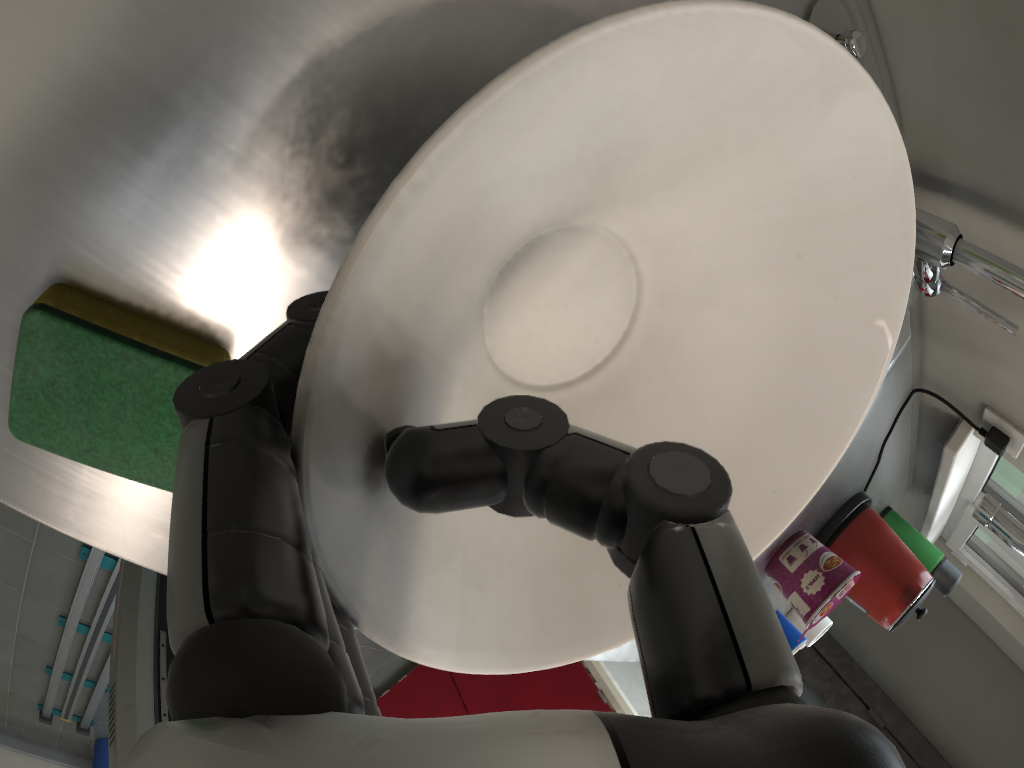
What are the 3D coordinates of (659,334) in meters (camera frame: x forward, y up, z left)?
(0.188, 0.019, -0.056)

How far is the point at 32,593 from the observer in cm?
105.9

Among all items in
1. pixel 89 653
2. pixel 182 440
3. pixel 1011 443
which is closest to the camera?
pixel 182 440

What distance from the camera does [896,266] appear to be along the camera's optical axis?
0.416 ft

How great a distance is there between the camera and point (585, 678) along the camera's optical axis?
1.45 meters

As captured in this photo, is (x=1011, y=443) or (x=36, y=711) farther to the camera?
(x=36, y=711)

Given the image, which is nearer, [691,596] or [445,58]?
[691,596]

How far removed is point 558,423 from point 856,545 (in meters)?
0.83

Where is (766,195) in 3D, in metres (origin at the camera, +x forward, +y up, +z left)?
(0.132, 0.056, -0.076)

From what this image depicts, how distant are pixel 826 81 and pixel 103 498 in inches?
13.20

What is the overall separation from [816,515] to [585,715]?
80.2 cm

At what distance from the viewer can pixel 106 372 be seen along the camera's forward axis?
0.15m

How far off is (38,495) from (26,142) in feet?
0.59

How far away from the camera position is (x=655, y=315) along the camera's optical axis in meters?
0.19

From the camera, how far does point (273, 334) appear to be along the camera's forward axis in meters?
0.09

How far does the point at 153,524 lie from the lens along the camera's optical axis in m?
0.23

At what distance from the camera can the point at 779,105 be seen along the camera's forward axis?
0.09 metres

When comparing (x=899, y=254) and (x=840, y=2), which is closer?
(x=899, y=254)

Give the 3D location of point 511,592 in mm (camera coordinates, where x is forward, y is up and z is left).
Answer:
(151, -65, 0)

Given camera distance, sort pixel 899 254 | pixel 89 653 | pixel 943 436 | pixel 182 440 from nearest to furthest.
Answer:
pixel 182 440
pixel 899 254
pixel 943 436
pixel 89 653

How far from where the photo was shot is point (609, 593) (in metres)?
0.17

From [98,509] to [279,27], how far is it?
25.1 cm

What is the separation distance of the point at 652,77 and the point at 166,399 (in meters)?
0.20
